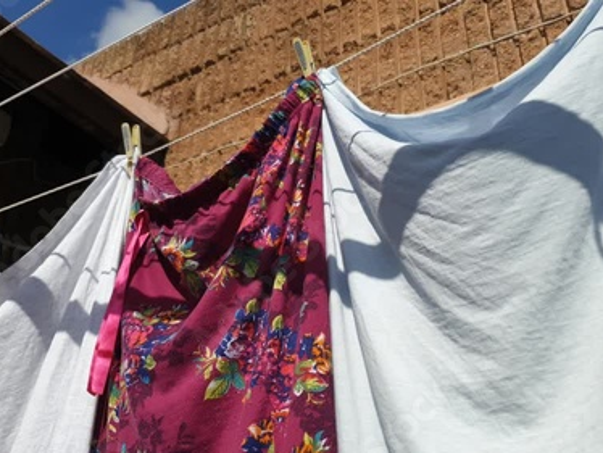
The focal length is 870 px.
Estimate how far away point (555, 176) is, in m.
0.99
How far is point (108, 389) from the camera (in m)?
1.26
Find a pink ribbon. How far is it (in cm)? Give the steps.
Pixel: (116, 308)
Edges: (92, 394), (144, 211)
Apparent size = √((144 - 92)² + (394 - 211)²) = 190 px
Physical size ≈ 28.0 cm
Depth = focal length · physical size / apparent size = 870 · 28.0 / 190 = 128.2 cm
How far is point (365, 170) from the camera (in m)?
1.17
